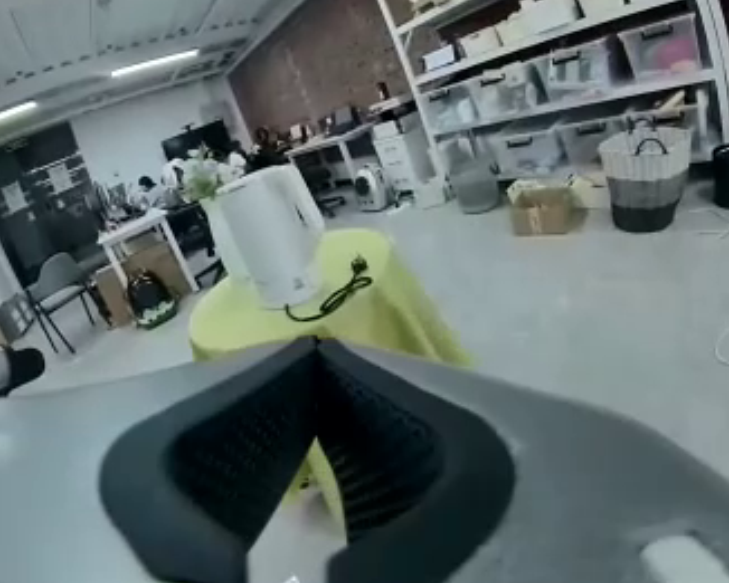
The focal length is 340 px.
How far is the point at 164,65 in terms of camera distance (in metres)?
3.489

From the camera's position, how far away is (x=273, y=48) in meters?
3.839

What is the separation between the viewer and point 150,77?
369.3 centimetres

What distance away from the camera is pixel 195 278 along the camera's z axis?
2.810m

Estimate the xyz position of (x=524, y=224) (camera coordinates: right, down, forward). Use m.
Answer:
(0.871, -0.322, 1.762)

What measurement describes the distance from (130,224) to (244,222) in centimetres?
257.7

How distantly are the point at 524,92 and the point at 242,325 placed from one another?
2.002 metres

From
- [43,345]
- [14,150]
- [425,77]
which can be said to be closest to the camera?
[425,77]

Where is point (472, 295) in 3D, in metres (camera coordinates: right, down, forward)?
(0.492, 0.032, 1.573)

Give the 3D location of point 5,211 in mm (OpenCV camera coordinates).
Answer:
(-5360, -753, 3387)

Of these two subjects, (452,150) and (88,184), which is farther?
(88,184)

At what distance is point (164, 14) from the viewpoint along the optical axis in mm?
2463

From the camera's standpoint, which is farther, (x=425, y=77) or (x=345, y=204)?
(x=345, y=204)

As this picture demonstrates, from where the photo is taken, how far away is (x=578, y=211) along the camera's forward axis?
1775 mm

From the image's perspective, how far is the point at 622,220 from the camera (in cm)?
143.6

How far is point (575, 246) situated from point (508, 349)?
713mm

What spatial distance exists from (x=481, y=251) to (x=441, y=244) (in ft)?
1.006

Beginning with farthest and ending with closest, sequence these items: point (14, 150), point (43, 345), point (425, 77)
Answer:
1. point (14, 150)
2. point (43, 345)
3. point (425, 77)

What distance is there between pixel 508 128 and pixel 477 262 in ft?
3.383

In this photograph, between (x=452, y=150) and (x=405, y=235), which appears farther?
(x=452, y=150)

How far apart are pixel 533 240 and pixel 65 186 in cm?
585.6

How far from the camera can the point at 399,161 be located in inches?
115.01

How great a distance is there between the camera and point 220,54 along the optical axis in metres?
3.954
